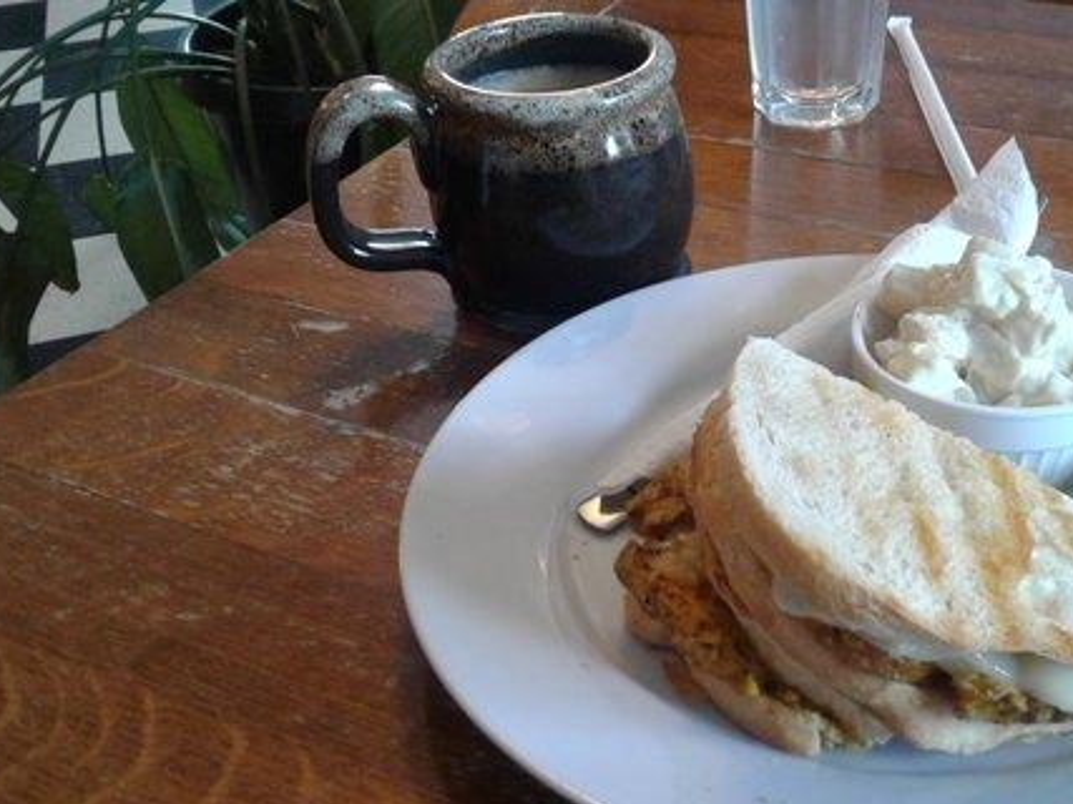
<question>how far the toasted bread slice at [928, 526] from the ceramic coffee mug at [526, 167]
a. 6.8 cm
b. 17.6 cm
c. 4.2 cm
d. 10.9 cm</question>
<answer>b</answer>
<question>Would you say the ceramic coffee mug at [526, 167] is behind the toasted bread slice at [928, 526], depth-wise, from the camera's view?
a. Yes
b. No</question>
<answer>a</answer>
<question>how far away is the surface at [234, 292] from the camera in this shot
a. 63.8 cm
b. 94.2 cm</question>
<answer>a</answer>
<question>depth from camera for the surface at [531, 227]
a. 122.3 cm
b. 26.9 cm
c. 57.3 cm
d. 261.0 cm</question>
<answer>c</answer>
